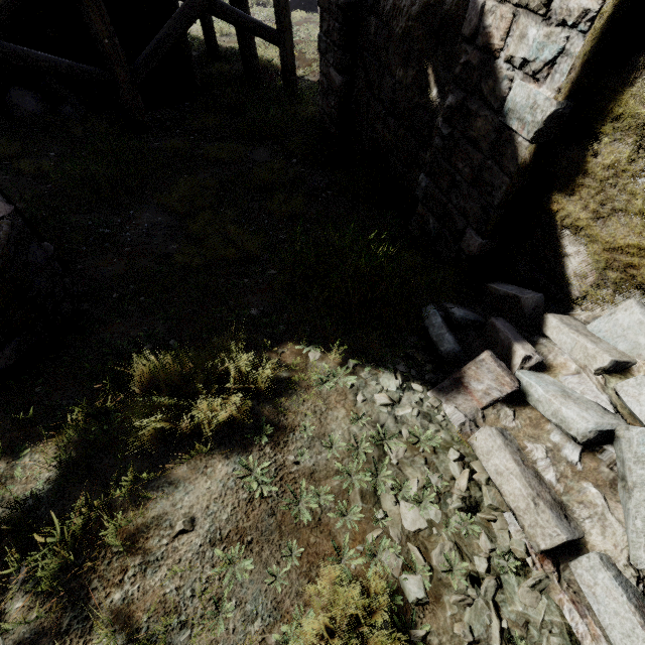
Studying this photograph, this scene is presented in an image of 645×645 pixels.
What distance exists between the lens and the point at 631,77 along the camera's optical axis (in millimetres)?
2174

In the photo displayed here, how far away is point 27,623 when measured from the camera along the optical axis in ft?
5.26

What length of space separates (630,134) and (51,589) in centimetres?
449

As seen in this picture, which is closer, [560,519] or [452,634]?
[452,634]

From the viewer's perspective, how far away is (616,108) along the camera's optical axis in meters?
2.30

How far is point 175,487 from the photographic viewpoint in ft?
6.98

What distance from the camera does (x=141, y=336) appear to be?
3170mm

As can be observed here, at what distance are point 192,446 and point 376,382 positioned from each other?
1543 millimetres

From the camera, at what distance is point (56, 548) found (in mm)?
1747

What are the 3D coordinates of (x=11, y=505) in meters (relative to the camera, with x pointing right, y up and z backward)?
(-1.85, -1.09, -1.92)

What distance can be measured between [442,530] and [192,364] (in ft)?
7.20

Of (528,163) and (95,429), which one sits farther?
(528,163)

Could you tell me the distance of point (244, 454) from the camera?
232 centimetres

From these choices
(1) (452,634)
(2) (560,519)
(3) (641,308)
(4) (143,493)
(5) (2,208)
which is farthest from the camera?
(5) (2,208)

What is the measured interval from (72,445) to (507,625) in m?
2.89

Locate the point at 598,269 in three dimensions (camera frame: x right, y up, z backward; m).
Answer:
(2.31, 0.44, -2.70)

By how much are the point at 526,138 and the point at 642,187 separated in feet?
2.95

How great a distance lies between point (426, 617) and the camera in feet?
5.55

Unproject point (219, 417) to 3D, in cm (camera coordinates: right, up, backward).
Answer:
(-81, -74, -252)

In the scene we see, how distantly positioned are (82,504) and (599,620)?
2.93 m

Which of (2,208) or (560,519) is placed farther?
(2,208)

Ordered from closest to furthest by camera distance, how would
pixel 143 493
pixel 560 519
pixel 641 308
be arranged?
pixel 560 519 → pixel 143 493 → pixel 641 308

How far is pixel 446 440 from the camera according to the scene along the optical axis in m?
2.44
